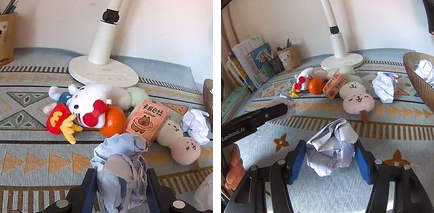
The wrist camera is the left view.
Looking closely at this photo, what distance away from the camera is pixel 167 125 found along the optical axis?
21.9cm

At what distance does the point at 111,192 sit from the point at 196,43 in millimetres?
543

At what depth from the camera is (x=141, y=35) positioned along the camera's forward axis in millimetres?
429

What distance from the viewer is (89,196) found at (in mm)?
85

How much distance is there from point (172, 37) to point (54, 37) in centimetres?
33.7

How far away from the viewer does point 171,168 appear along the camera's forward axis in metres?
0.194

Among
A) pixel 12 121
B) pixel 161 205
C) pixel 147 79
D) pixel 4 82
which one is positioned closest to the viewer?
pixel 161 205

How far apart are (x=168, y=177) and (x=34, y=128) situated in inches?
7.22

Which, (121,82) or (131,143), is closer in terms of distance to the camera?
(131,143)

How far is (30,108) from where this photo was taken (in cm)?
22.5

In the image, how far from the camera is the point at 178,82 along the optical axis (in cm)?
47.4

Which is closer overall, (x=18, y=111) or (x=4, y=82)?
(x=18, y=111)

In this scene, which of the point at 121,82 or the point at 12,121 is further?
the point at 121,82

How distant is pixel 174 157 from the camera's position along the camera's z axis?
19.6cm

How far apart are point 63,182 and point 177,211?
0.118 m

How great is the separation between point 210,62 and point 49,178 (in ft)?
2.054

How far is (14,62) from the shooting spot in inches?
13.23

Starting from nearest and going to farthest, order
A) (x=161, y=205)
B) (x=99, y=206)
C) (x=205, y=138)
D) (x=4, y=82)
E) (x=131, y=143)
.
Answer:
1. (x=161, y=205)
2. (x=131, y=143)
3. (x=99, y=206)
4. (x=205, y=138)
5. (x=4, y=82)

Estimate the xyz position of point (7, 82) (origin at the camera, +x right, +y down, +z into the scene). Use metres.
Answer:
(-0.185, -0.050, 0.266)

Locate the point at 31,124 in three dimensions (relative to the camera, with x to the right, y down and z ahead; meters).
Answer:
(-0.099, 0.021, 0.200)

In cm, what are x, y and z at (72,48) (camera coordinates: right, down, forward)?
(-9.1, -15.7, 41.6)

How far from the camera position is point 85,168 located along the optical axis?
168 mm

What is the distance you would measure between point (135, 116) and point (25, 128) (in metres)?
0.148
